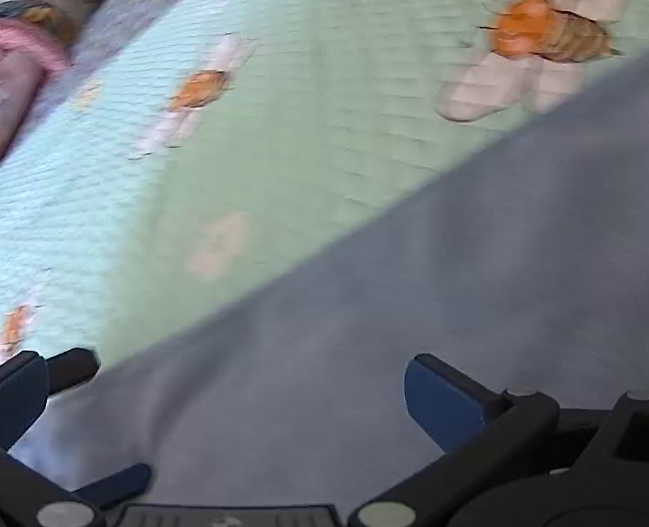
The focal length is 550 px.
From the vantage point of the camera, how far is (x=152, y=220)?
0.458 m

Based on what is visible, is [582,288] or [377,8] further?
[377,8]

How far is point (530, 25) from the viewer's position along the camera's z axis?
0.961ft

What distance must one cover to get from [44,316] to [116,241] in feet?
0.389

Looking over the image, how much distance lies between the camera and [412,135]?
310mm

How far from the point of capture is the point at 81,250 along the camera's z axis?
0.526m

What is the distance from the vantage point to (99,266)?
47.7 centimetres

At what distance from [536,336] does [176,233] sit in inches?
12.08

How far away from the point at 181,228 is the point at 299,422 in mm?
231

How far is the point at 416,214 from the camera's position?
0.243 metres

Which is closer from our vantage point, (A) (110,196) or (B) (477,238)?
(B) (477,238)

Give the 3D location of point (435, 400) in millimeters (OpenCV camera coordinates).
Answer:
(26, 31, 121)

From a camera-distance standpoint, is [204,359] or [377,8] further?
[377,8]

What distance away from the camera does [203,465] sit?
255 mm

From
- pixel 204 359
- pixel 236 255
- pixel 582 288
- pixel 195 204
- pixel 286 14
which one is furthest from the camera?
pixel 286 14

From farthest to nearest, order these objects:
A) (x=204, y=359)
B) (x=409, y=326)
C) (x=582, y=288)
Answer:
(x=204, y=359)
(x=409, y=326)
(x=582, y=288)

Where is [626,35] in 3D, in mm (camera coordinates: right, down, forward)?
(167, -116, 243)

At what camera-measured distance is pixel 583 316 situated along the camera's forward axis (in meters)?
0.179

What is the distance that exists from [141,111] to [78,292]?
28.5 centimetres

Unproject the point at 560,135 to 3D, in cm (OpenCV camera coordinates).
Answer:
(10.3, -5.3, 21.7)

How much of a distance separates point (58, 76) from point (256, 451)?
4.670 feet

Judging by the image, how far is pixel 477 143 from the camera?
0.276m

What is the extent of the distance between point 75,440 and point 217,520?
31.2cm
